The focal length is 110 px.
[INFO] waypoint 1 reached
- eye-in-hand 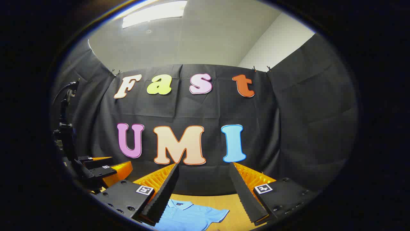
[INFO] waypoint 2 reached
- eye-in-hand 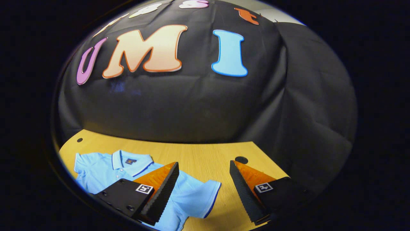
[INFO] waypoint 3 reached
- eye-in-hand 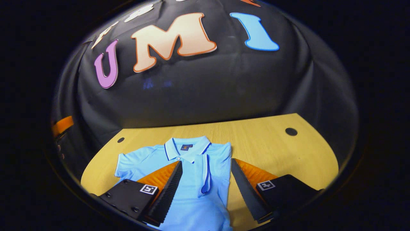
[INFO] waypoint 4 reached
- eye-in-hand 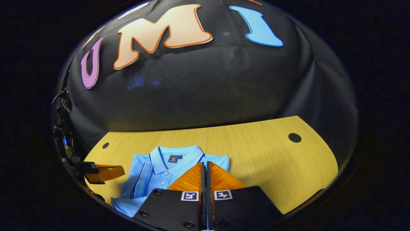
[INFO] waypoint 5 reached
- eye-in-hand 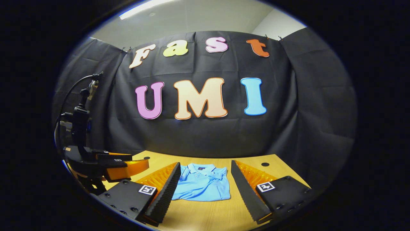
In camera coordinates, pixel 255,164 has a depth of 50.4 cm.
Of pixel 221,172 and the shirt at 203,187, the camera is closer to the shirt at 203,187.
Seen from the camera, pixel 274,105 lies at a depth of 62.0 cm.
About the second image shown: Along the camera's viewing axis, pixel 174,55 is 30.3 cm out.
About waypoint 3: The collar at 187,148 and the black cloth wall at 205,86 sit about 26.5 cm from each other.
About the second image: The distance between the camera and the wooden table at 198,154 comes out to 35.8 cm.
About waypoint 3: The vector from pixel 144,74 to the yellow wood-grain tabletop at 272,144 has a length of 56.1 cm.
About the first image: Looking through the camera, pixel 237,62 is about 266.4 cm away.
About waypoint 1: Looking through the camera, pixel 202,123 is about 71.2 cm away.
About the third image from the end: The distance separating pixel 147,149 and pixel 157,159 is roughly 8.1 cm.
